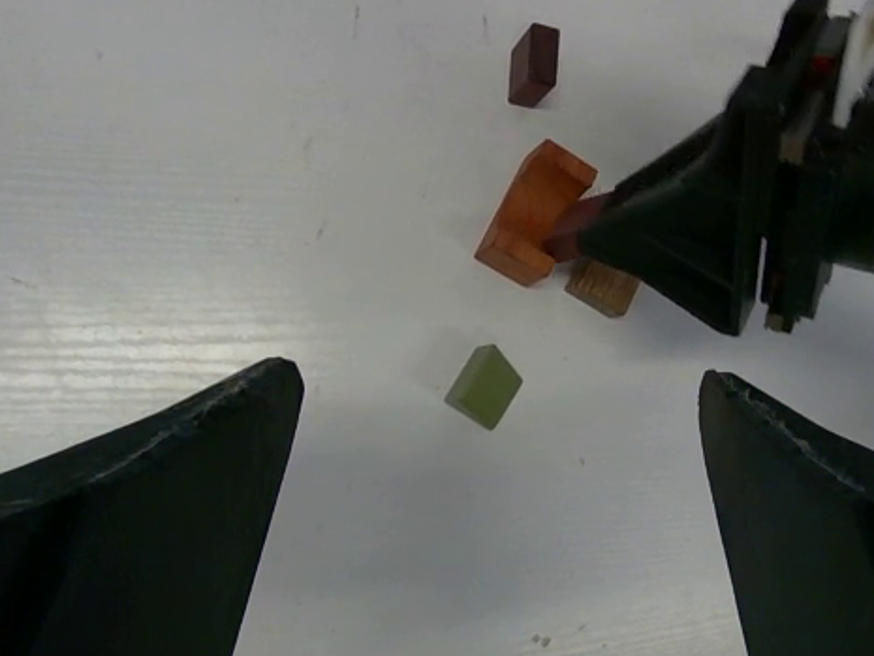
The longest measurement of the dark block @ (534, 57) is around 4 cm.
